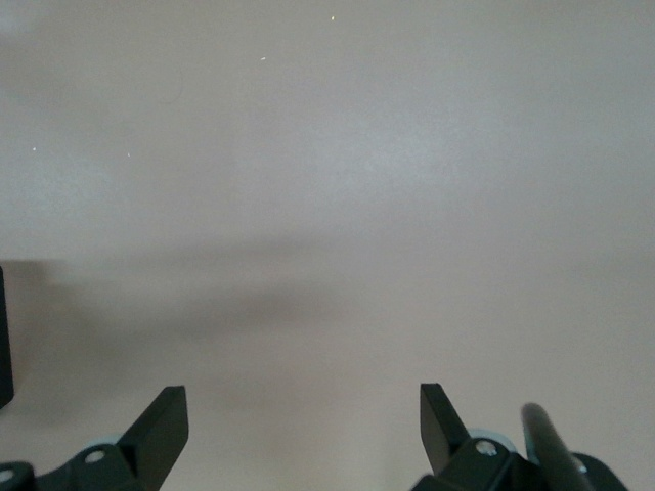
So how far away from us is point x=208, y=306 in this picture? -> 60.3 centimetres
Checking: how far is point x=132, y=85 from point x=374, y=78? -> 34.1 centimetres
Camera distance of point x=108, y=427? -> 63.0 centimetres
